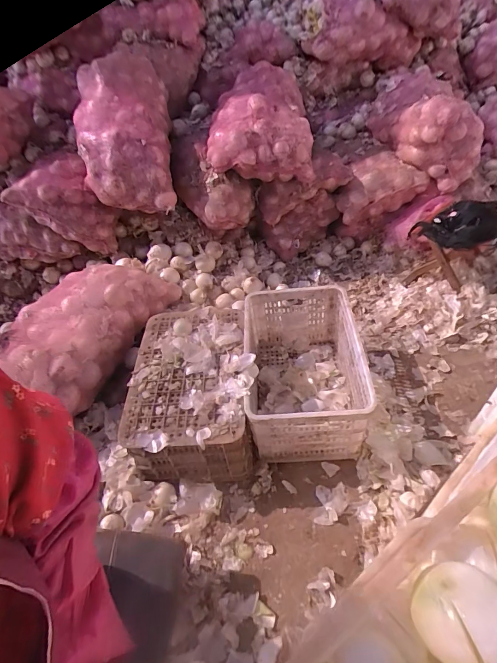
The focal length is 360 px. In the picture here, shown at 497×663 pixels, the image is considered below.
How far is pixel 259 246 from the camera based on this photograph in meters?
1.83

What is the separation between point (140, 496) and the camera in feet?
3.50

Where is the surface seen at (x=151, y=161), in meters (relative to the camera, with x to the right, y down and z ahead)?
(-0.360, -0.631, 1.341)

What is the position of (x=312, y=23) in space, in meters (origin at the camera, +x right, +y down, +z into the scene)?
(0.325, -1.564, 1.838)

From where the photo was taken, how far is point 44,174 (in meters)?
1.39

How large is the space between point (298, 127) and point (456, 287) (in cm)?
97.1

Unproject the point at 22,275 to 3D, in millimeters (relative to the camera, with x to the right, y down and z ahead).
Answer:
(-1041, -256, 1669)

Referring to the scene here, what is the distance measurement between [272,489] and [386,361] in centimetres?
66.0

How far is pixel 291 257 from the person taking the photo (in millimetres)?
1864

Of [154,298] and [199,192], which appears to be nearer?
[154,298]

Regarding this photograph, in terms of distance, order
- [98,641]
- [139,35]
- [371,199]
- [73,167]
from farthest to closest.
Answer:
[371,199]
[73,167]
[139,35]
[98,641]

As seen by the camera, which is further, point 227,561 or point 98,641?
point 227,561

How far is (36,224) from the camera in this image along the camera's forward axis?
4.883ft

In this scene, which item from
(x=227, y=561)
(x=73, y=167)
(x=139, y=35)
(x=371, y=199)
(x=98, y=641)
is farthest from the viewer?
(x=371, y=199)

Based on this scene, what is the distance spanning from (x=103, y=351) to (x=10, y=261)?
0.80m

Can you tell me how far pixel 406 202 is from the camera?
1.76 metres

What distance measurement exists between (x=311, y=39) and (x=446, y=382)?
70.79 inches

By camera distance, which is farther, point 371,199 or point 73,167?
point 371,199

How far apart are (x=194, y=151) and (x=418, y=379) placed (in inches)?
49.20

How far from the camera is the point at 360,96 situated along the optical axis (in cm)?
211.3

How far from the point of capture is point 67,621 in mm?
265

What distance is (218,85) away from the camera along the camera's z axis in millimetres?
1632

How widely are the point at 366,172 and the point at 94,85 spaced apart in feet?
3.91
